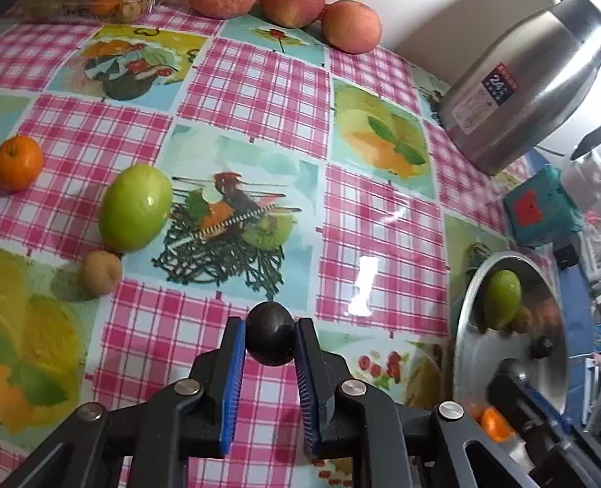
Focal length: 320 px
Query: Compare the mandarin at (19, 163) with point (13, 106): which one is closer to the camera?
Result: the mandarin at (19, 163)
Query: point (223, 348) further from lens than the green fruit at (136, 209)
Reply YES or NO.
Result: NO
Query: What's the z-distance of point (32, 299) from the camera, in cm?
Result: 13.5 cm
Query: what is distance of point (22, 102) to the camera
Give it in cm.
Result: 16.4 cm
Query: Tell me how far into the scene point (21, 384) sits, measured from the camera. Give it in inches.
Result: 4.5 in
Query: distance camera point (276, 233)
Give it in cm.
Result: 21.1 cm
